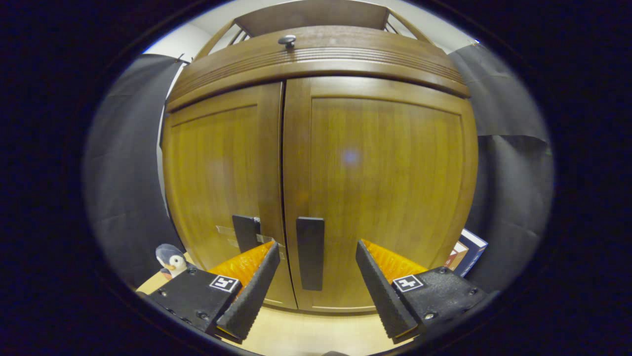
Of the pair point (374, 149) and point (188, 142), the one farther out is point (188, 142).
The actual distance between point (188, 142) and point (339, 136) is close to 24.1 centimetres.
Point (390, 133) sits 15.7 centimetres from the camera.
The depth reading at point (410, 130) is 15.2 centimetres.
